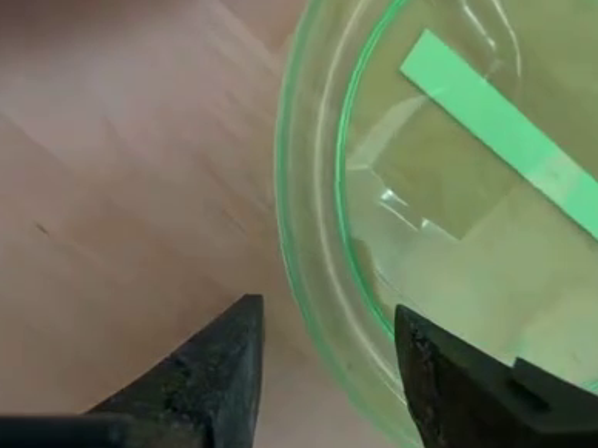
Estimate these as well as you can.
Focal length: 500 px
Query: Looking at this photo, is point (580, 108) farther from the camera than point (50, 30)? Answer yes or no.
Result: Yes
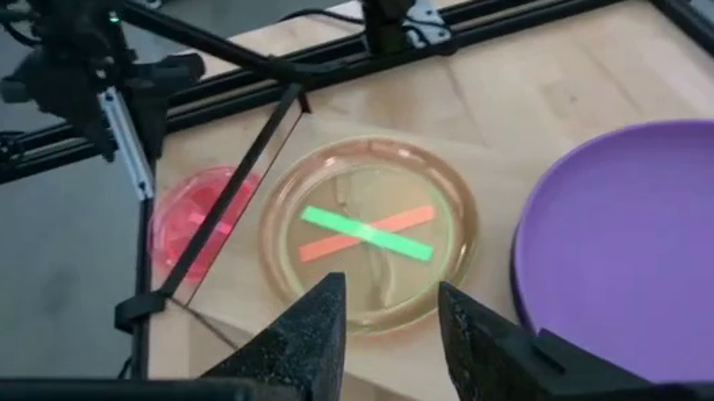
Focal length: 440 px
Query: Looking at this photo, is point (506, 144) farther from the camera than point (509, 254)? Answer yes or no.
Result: Yes
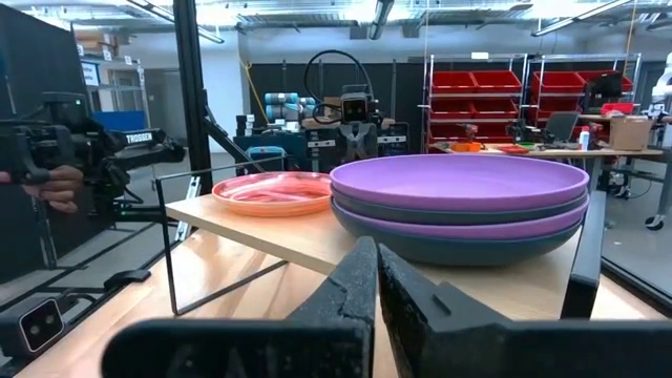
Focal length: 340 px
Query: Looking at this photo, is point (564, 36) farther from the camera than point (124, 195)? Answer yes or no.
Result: Yes
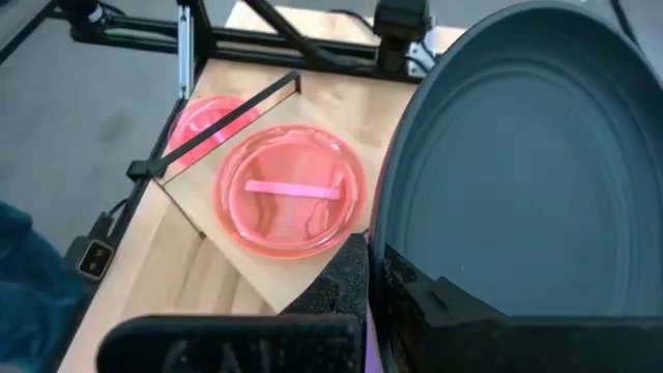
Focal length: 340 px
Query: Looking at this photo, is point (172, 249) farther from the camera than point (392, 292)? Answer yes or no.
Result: Yes
